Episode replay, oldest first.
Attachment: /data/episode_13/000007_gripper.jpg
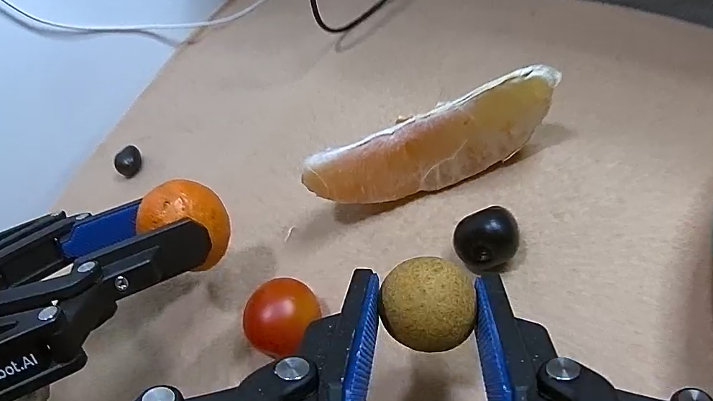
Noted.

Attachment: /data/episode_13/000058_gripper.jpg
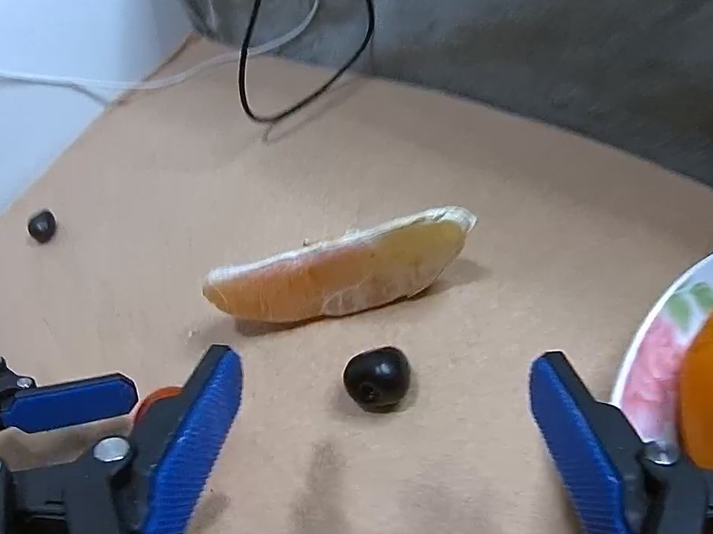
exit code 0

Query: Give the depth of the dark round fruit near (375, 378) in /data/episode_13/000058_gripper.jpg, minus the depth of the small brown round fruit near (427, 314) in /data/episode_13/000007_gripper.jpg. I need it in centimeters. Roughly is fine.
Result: 5 cm
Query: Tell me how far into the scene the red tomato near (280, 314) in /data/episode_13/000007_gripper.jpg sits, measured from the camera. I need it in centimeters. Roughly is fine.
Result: 15 cm
